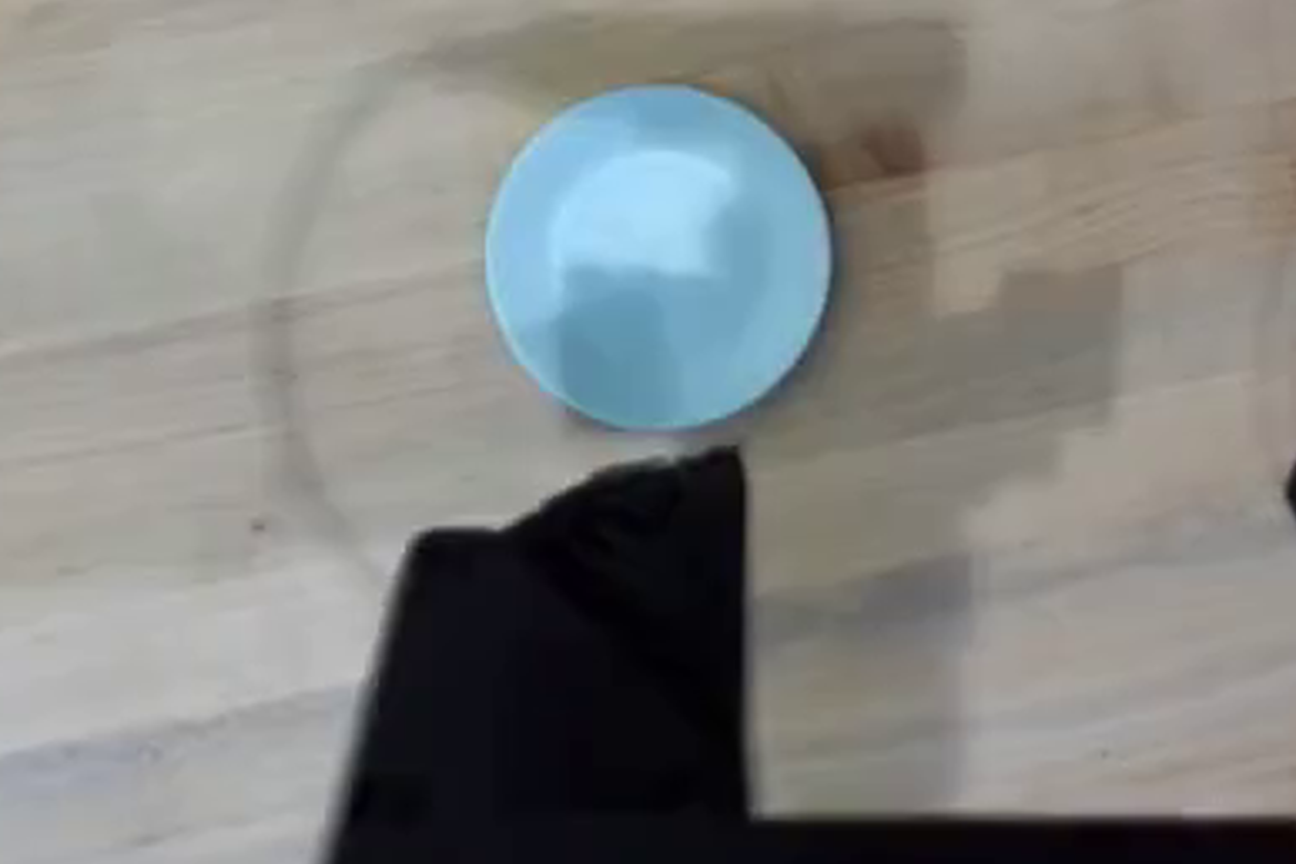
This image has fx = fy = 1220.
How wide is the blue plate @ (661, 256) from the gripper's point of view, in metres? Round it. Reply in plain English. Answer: The breadth of the blue plate @ (661, 256) is about 0.12 m.
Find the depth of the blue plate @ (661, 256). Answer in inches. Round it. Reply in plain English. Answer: Seen from the camera, the blue plate @ (661, 256) lies at a depth of 16 in.
